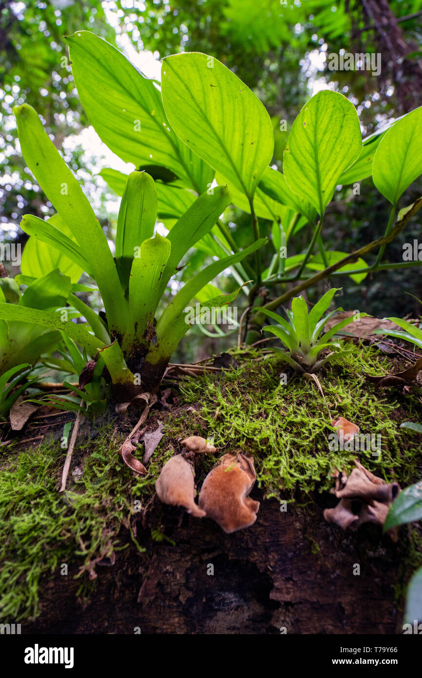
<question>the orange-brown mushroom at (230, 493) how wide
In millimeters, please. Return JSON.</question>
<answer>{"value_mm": 28}</answer>
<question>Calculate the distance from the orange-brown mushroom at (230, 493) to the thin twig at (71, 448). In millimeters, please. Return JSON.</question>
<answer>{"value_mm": 100}</answer>
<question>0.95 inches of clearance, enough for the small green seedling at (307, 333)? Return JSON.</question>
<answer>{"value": false}</answer>
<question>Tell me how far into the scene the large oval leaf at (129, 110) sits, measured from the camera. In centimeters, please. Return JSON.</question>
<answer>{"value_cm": 26.1}</answer>
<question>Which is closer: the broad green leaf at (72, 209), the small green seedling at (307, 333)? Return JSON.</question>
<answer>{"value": "broad green leaf"}</answer>
